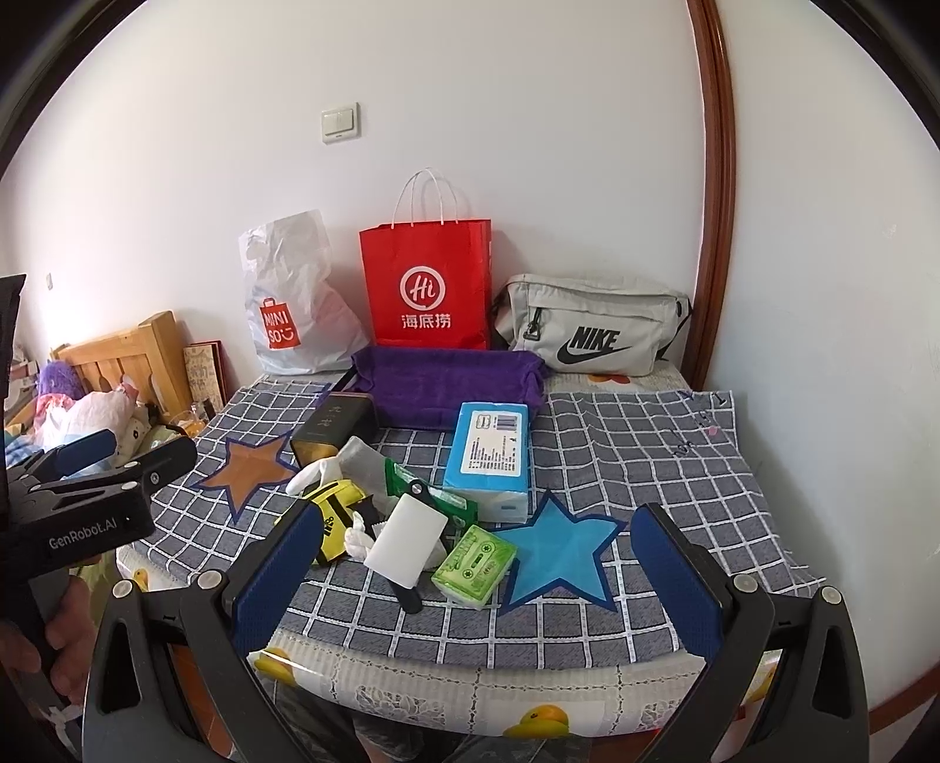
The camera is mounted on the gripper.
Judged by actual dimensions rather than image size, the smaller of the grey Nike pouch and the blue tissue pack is the blue tissue pack.
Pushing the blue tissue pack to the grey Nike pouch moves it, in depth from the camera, farther
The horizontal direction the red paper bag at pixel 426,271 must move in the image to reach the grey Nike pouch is right.
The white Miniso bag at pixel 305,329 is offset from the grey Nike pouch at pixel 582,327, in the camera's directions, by 509 mm left, 2 mm down and 21 mm back.
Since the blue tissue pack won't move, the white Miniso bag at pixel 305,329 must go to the right in the image to meet it.
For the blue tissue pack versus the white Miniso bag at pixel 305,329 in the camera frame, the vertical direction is down.
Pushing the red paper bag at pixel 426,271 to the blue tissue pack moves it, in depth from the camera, closer
